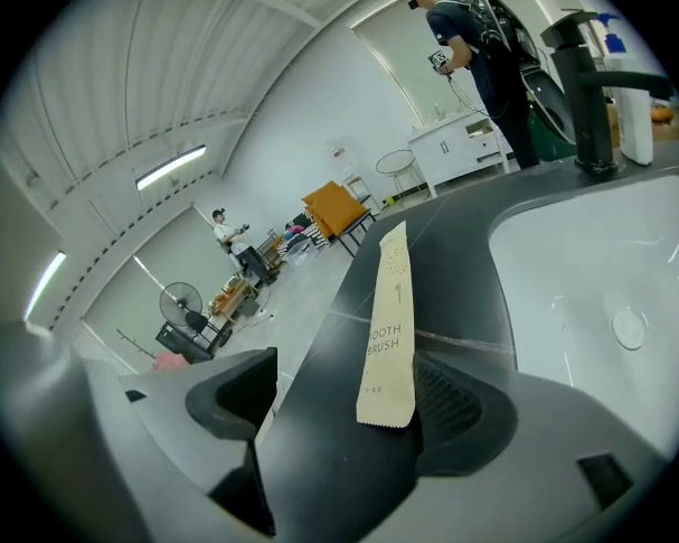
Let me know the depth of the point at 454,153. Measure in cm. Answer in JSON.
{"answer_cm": 141.5}
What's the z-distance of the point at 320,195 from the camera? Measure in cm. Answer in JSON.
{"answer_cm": 158.0}
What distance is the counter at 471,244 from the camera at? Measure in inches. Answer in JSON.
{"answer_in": 6.6}
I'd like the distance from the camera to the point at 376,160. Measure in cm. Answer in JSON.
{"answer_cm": 225.2}
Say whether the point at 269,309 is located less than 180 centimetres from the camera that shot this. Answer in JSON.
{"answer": false}
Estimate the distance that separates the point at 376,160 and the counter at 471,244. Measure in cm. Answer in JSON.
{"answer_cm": 269.0}
